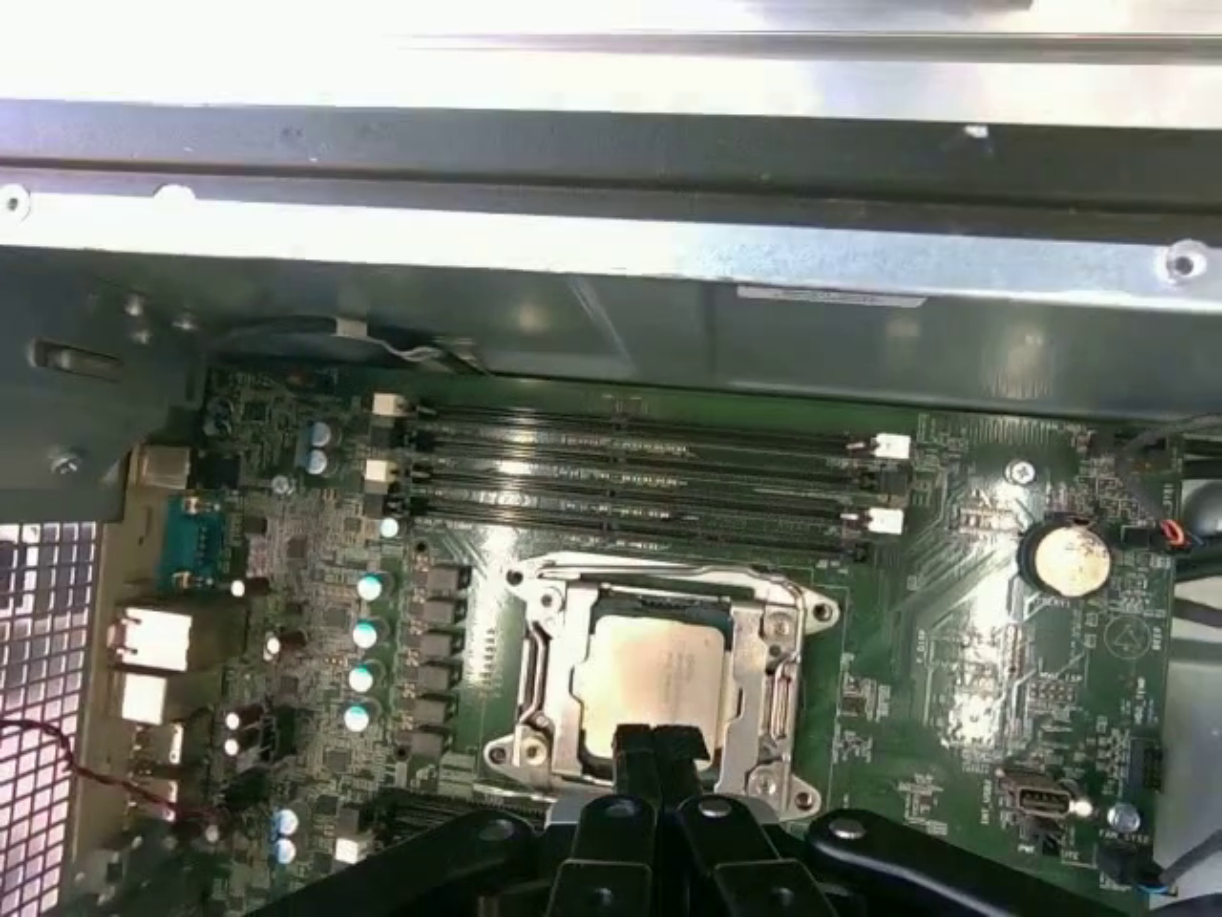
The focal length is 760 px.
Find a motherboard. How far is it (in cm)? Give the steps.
Pixel: (902, 610)
Edges: (243, 639), (1169, 639)
Apparent size = 1169 - 243 = 926 px
Real size: about 28.6 cm
Depth = focal length * real size / apparent size = 760 * 28.6 / 926 = 23.5 cm
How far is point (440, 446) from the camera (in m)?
0.243
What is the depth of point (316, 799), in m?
0.248
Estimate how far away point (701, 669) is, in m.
0.224
